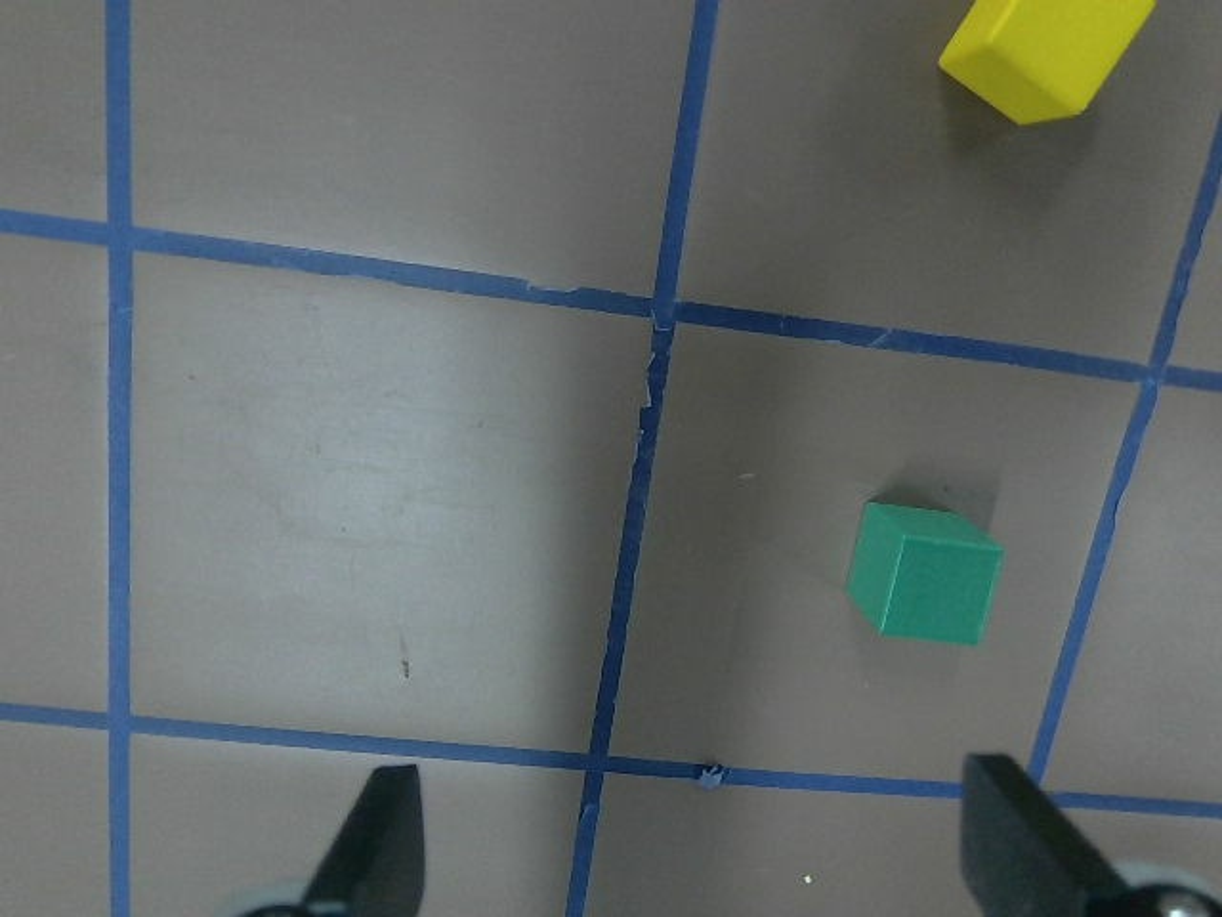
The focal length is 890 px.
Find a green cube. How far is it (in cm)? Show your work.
Position in the image: (923, 577)
Edges: (854, 561), (993, 589)
Size in pixels = sqrt((993 - 854)^2 + (589 - 561)^2) = 142 px
True size: about 6.4 cm
Depth = focal length * true size / size in pixels = 890 * 6.4 / 142 = 40.1 cm
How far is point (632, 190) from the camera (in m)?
0.393
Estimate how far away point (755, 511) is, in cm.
43.6
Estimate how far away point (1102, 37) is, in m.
0.340
